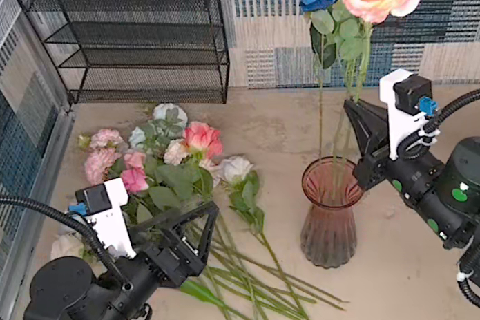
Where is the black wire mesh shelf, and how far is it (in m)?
(121, 25), 1.127 m
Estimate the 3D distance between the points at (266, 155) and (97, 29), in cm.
45.7
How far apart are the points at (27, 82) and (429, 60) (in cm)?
89.9
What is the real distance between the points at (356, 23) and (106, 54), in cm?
66.6
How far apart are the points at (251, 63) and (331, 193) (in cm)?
48.4
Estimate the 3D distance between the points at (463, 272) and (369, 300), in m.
0.41
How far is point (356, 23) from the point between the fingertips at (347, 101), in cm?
16.2
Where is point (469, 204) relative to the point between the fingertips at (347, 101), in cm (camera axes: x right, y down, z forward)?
10.1, 10.9, -14.9
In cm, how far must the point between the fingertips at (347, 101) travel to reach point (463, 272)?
24.4
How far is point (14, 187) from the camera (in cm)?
105.5
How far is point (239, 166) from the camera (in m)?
1.03
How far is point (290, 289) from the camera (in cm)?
91.2
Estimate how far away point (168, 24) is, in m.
1.13
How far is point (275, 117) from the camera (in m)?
1.19
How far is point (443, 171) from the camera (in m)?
0.51
